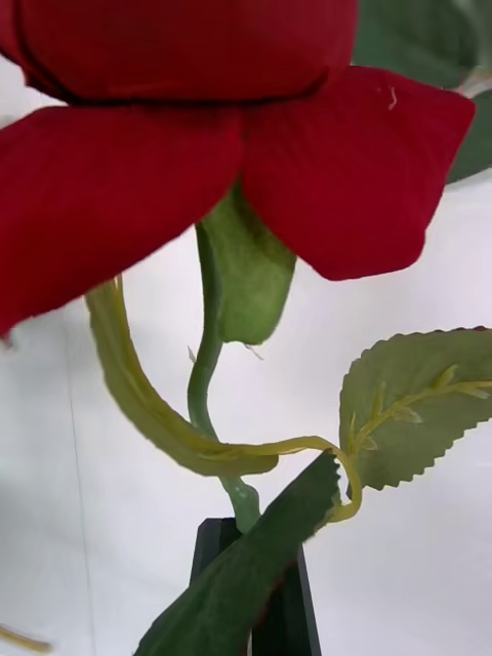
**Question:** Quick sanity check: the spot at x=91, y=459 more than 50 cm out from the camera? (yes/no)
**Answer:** no

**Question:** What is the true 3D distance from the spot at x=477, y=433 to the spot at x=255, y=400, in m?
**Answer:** 0.125 m

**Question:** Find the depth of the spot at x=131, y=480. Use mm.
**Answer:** 262 mm

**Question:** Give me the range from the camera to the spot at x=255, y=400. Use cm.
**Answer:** 23.7 cm

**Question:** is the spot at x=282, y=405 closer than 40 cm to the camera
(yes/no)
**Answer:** yes

